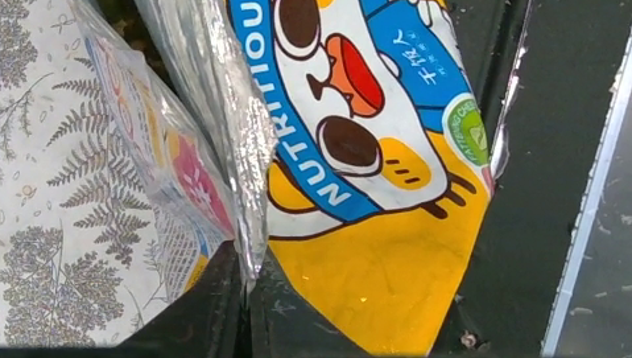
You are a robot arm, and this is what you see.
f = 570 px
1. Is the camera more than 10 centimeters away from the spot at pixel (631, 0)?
Yep.
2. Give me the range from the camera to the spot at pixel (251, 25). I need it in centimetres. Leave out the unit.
18.2
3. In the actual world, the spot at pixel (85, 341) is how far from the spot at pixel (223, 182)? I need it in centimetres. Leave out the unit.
35.7
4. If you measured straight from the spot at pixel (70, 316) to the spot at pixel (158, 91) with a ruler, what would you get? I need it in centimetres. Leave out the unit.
34.3
